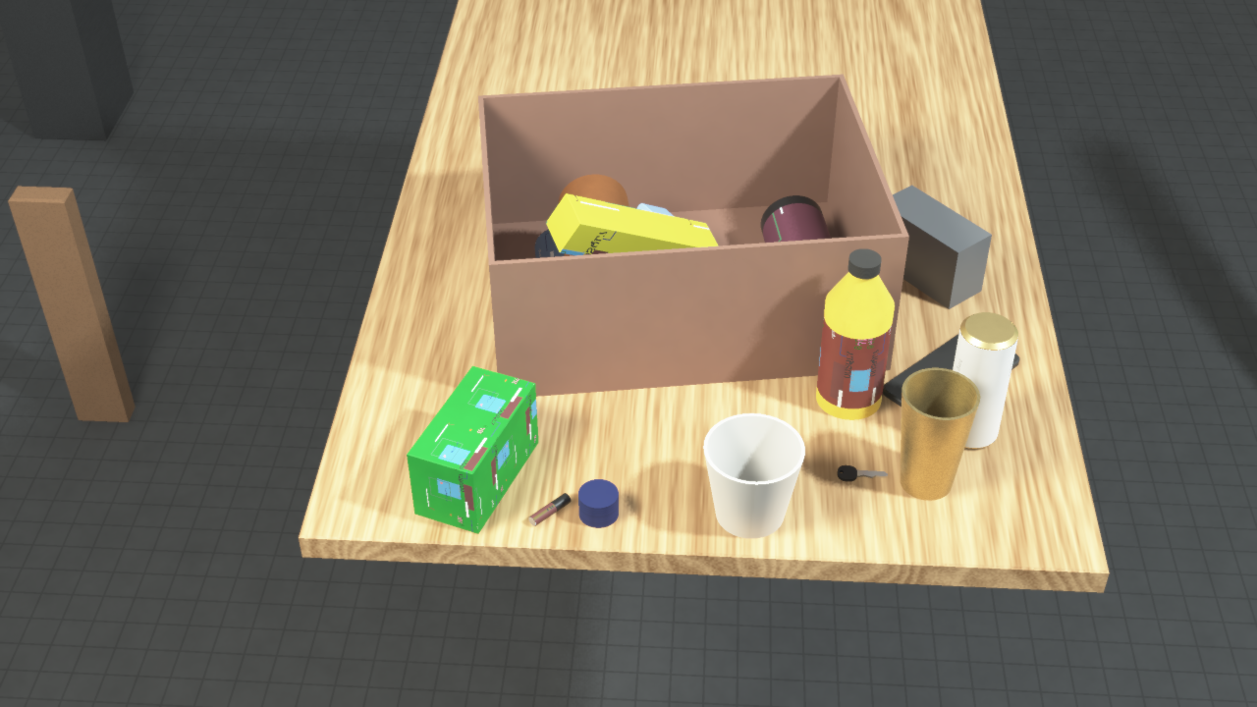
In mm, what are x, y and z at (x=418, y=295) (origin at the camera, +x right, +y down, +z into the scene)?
(-228, -63, 1695)

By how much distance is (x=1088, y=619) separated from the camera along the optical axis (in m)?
2.502

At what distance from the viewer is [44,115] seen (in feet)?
11.570

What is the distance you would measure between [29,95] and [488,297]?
7.280 feet

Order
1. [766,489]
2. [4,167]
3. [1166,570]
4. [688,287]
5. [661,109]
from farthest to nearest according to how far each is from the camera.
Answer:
[4,167] → [1166,570] → [661,109] → [688,287] → [766,489]

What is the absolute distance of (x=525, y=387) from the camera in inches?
57.63

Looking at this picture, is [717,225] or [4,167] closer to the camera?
[717,225]

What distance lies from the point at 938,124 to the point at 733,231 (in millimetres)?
351

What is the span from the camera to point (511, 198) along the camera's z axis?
5.801 ft

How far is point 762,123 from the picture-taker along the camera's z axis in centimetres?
173.8

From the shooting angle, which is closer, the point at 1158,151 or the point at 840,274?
the point at 840,274

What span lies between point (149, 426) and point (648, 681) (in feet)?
3.516

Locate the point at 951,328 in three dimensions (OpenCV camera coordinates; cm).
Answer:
(34.1, -2.6, 164.9)

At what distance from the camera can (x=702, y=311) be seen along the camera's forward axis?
1.522 metres

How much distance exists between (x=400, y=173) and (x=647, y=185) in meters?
1.780

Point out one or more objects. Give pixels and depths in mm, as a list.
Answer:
- cup (934,436): 1396 mm
- can (986,369): 1440 mm

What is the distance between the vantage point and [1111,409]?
9.427 feet

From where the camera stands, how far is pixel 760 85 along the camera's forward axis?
1.706 m
